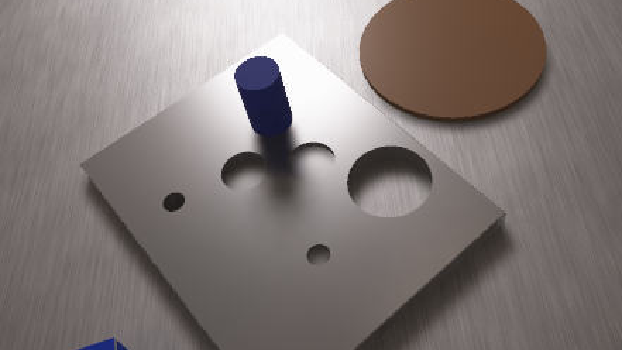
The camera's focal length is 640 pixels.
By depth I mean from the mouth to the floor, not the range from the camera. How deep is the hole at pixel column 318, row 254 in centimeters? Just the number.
0.4
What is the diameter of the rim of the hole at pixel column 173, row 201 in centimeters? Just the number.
1.1
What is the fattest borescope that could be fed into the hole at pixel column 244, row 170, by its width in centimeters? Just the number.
2.3
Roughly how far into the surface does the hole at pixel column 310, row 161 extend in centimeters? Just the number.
0.4
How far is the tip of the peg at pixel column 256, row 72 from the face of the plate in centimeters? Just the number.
3.6
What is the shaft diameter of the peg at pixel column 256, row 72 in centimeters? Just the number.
2.2
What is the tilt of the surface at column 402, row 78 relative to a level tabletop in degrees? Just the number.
0
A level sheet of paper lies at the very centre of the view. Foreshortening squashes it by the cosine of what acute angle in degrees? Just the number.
35
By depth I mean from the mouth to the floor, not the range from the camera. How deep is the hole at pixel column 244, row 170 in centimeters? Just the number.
0.7
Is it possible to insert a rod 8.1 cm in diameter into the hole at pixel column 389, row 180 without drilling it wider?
No.
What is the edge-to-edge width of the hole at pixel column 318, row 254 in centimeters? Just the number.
1.1
